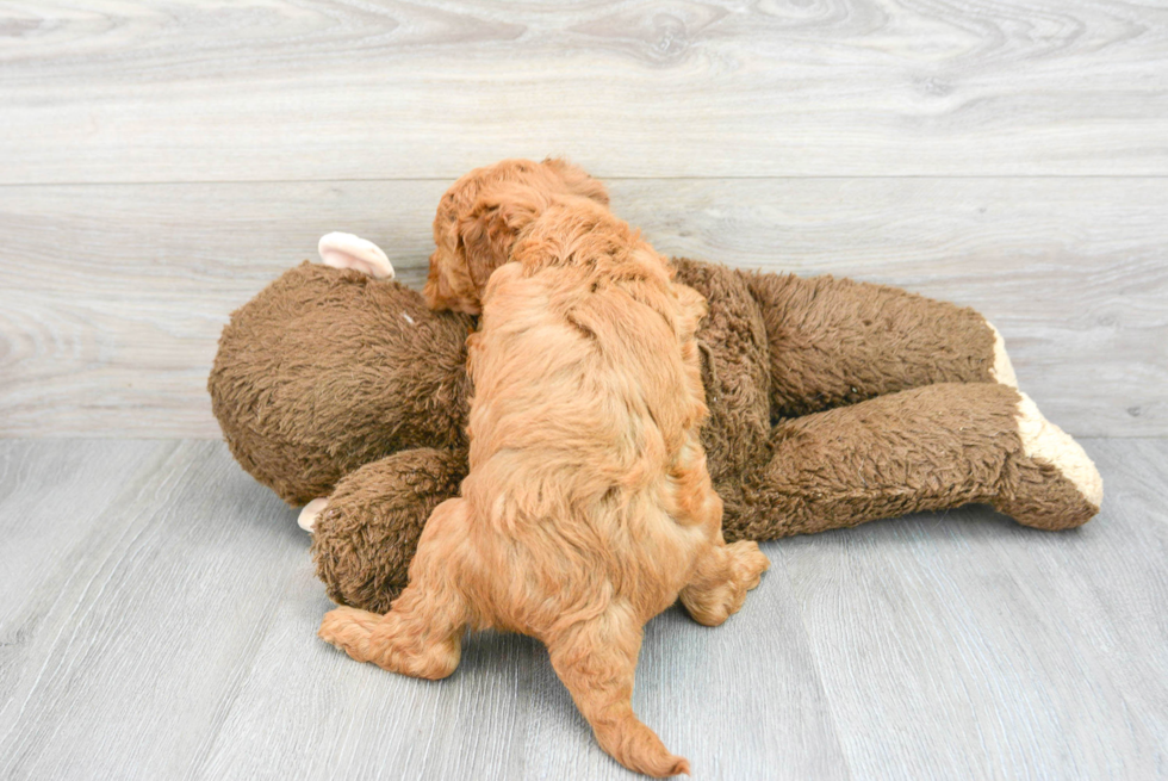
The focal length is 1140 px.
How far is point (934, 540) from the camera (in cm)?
78.4
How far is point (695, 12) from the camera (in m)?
0.769
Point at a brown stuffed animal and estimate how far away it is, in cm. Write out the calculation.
Pixel: (766, 428)
Endpoints: (216, 407), (1081, 450)
Span in pixels = sqrt((1081 - 216)^2 + (450 - 407)^2) = 866 px
True span ≈ 58.0 cm
Distance = focal length * true span / span in pixels = 1140 * 58.0 / 866 = 76.4 cm
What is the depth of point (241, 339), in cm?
76.0
